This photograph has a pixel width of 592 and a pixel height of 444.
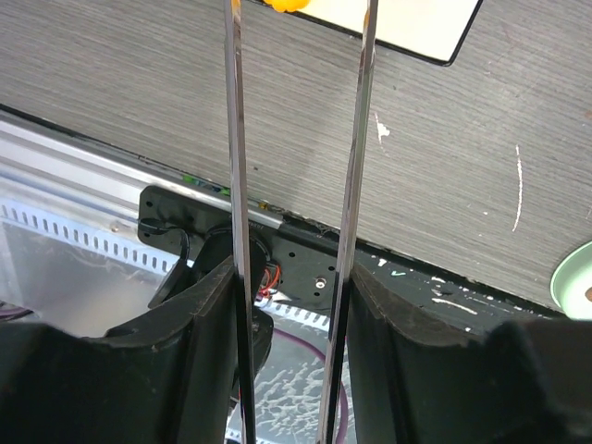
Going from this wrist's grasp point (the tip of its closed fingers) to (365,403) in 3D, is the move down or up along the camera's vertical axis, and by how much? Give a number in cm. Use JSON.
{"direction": "down", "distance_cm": 2.9}

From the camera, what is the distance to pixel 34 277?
442 mm

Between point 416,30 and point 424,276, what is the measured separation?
0.722 feet

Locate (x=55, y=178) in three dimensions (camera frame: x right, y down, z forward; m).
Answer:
(-0.231, -0.043, 0.343)

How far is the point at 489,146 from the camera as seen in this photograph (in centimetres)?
26.3

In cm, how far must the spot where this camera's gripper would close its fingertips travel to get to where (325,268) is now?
20.8

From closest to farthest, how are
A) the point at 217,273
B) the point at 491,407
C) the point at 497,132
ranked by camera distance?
the point at 491,407
the point at 217,273
the point at 497,132

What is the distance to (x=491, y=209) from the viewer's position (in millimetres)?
293

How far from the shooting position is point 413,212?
0.307 meters

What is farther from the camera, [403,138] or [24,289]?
[24,289]

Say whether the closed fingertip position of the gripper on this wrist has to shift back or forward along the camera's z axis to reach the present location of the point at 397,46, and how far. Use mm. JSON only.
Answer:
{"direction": "forward", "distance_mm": 64}

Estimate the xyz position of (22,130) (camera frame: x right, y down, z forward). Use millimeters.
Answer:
(-242, -82, 317)

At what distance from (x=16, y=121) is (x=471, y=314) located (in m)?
0.466

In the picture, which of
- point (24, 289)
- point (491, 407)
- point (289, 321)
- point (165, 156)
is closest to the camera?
point (491, 407)

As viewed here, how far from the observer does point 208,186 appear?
0.325 m

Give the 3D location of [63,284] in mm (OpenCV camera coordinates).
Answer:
(-287, 75, 441)

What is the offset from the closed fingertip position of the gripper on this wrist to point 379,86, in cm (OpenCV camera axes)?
(6.0, -11.2, 10.0)

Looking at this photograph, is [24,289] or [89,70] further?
[24,289]

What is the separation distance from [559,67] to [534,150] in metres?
0.057

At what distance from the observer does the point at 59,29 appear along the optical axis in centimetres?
26.0

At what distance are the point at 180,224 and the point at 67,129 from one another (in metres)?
0.125

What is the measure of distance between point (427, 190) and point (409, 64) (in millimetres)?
100

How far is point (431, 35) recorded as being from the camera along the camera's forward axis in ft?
0.676

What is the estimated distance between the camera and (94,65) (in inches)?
10.72

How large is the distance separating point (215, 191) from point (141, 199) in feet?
0.230

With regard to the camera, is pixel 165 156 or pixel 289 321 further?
pixel 289 321

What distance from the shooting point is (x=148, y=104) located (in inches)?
11.21
